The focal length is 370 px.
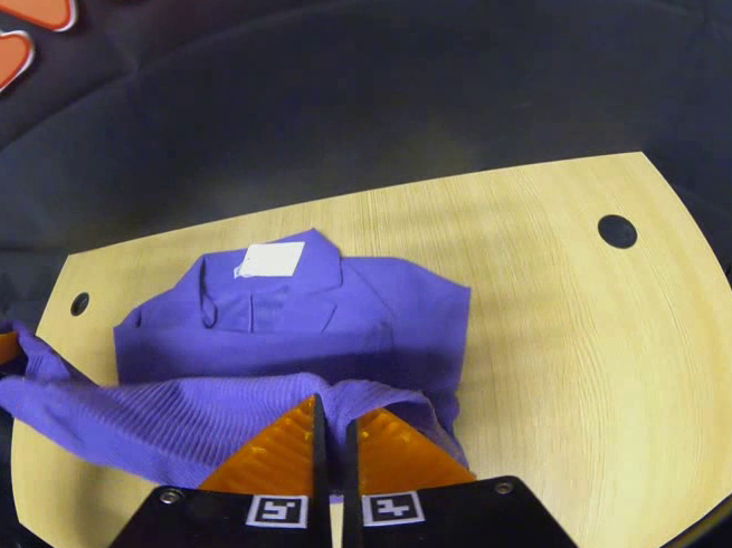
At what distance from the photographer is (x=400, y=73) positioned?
0.272m

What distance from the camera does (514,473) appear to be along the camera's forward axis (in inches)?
10.04

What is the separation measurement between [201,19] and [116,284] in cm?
49.4

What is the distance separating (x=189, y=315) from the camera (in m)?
0.410

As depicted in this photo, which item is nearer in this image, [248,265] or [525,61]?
[525,61]

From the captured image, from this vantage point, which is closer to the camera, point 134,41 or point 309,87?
point 134,41

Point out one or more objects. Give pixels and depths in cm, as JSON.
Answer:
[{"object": "table", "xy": [610, 372], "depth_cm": 28.5}, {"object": "garment", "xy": [297, 317], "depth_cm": 39.4}]

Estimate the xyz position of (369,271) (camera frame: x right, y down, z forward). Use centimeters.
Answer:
(0.4, -0.3, 41.0)

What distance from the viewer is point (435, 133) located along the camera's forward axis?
0.368 meters

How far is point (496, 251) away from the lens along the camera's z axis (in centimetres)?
39.6

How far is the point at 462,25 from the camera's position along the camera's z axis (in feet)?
0.718

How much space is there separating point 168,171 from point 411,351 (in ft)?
1.187

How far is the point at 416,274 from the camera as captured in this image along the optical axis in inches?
15.44

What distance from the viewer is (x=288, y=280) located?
420 millimetres

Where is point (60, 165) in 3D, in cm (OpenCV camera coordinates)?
(-37.5, -14.7, 30.6)

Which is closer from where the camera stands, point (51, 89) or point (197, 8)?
point (197, 8)

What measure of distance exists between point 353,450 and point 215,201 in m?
0.444

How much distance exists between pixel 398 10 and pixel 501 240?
30.0cm
